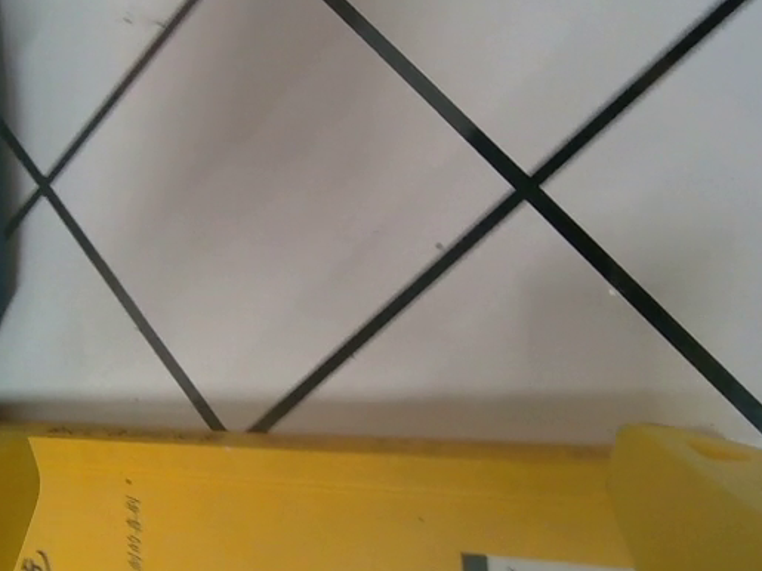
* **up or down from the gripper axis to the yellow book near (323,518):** down
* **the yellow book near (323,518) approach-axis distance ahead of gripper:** 0.9 in
